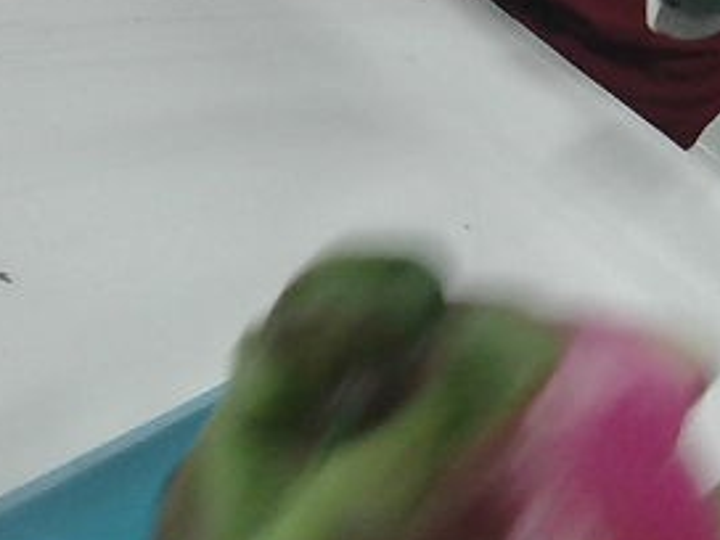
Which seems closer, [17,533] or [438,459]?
[438,459]

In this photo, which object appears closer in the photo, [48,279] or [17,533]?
[17,533]

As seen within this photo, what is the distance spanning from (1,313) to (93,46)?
27.3cm

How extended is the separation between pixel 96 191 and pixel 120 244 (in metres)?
0.039

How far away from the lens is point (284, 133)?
75.7 centimetres

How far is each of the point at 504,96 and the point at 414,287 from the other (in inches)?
36.31

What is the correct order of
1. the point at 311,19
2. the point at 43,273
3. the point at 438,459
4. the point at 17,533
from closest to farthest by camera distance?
the point at 438,459 → the point at 17,533 → the point at 43,273 → the point at 311,19

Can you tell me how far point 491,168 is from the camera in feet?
3.011

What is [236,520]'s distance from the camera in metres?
0.186

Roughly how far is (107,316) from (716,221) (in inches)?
30.82

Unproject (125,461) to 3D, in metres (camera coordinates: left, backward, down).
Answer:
(0.053, -0.288, 0.043)

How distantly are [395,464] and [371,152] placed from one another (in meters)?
0.647

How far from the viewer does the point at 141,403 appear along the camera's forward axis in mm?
482

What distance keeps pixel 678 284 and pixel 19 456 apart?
0.633m

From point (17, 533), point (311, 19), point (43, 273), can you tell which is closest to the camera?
point (17, 533)

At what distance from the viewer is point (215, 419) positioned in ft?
0.649

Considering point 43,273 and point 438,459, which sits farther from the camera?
point 43,273

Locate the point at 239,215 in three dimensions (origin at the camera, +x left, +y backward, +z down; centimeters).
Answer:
(6.3, -64.4, -2.9)

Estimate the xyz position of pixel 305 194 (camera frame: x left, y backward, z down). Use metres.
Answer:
(0.031, -0.706, -0.044)

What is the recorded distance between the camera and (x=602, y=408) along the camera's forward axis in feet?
0.591

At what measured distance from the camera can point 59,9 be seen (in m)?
0.718

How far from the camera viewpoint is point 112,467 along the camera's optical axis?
286 millimetres

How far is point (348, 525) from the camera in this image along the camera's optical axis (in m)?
0.172
